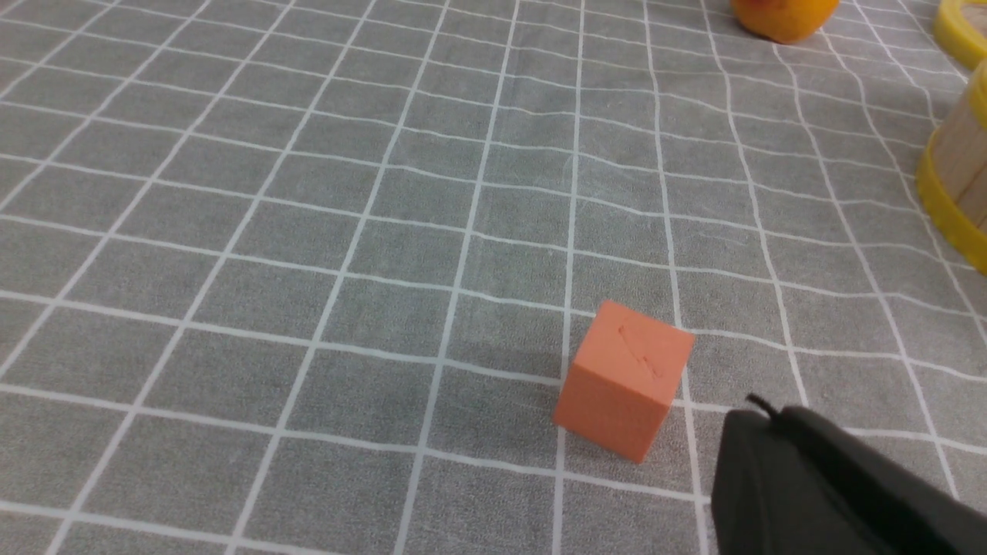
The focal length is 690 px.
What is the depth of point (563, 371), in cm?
26.6
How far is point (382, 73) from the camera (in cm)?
40.2
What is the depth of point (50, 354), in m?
0.230
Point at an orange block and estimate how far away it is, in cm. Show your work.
Position in the image: (632, 355)
Edges: (596, 442), (650, 318)
Apparent size = √((650 - 596)² + (442 - 318)²) = 135 px
Actual size ≈ 4.6 cm
Distance from the camera = focal length · actual size / apparent size = 690 · 4.6 / 135 = 23.5 cm
